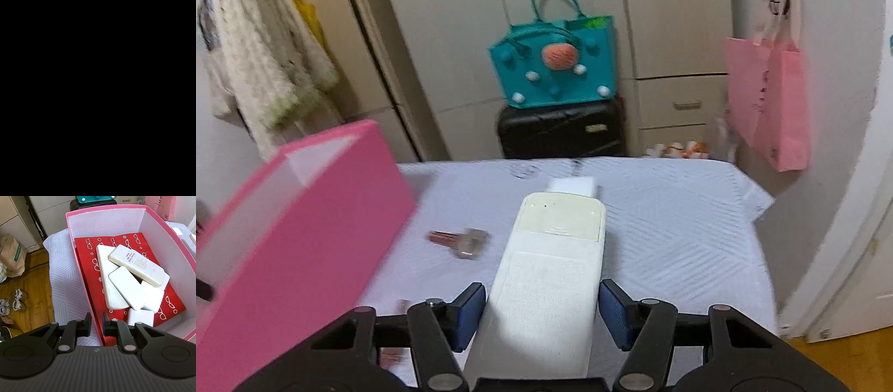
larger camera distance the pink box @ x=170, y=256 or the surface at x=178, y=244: The pink box @ x=170, y=256.
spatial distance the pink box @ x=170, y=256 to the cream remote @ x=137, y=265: 9.5 cm.
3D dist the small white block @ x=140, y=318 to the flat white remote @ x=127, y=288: 6.1 cm.
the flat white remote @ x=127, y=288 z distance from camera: 20.2 cm.
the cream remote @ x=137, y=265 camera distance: 21.1 cm.
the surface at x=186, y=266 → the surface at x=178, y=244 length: 4.8 cm.
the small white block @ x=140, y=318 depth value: 18.8 cm.
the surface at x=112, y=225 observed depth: 25.3 cm.
